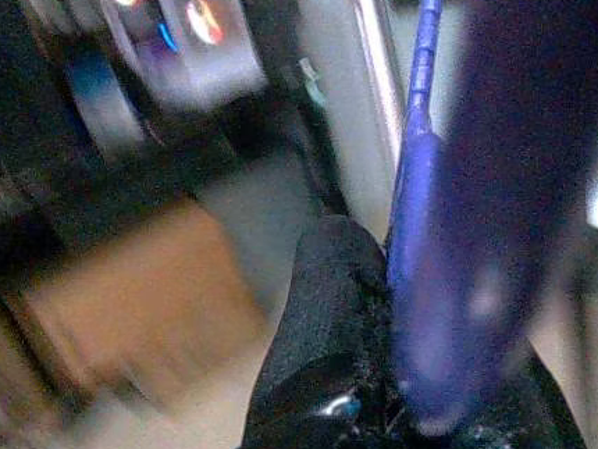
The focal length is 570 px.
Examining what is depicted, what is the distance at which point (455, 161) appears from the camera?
0.060 m

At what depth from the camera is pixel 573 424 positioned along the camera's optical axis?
65mm

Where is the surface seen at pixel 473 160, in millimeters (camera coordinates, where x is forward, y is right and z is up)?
(58, 19, 7)

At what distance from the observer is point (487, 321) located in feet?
0.205

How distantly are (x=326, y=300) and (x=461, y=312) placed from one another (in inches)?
0.68

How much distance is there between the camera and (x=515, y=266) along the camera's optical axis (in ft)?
0.197

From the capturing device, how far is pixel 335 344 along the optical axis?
66 millimetres

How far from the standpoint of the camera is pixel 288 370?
0.215 ft

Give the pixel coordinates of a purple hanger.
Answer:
(433, 148)

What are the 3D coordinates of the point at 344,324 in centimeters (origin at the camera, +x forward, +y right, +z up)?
(6.9, 0.6, -1.2)

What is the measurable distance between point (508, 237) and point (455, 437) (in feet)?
0.073

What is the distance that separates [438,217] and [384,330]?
1.6 cm

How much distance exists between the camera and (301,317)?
0.071 metres

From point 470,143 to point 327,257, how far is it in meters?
0.030

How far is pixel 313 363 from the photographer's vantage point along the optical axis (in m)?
0.064

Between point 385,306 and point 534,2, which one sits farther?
point 385,306
